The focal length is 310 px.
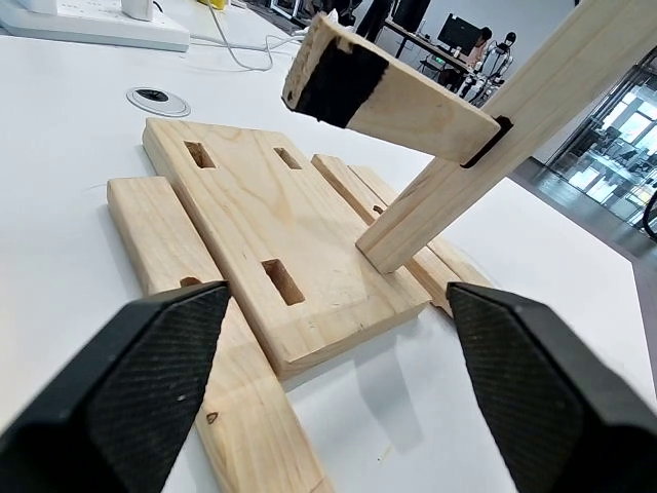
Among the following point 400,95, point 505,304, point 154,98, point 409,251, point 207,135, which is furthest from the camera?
point 154,98

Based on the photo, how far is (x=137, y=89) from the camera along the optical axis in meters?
0.328

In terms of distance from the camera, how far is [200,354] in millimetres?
80

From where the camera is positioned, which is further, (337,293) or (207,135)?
(207,135)

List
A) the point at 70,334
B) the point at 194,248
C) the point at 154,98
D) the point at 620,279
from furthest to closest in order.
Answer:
the point at 620,279
the point at 154,98
the point at 194,248
the point at 70,334

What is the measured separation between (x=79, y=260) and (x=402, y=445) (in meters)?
0.207

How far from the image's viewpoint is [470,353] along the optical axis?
0.277 feet

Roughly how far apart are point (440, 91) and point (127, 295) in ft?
0.595

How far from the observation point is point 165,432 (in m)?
0.065

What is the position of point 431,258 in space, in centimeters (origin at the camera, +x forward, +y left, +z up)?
(28.4, -8.8, 1.0)

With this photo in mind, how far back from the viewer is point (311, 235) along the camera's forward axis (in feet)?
0.760

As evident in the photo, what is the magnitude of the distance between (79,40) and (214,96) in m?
0.162

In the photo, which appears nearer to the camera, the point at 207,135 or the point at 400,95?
the point at 400,95

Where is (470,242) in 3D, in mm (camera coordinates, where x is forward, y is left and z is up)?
(394, -172, 34)

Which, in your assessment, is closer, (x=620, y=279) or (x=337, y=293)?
(x=337, y=293)

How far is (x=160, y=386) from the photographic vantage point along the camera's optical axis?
2.51 inches

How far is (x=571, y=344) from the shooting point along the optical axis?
5.8cm

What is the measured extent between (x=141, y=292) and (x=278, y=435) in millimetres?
112

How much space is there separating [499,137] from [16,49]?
0.451 meters

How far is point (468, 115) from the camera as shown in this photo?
5.42 inches

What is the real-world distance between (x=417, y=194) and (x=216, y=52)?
20.03 inches

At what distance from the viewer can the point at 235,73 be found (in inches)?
18.99

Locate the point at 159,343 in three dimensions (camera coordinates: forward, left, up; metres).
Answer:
(0.064, 0.036, -0.015)
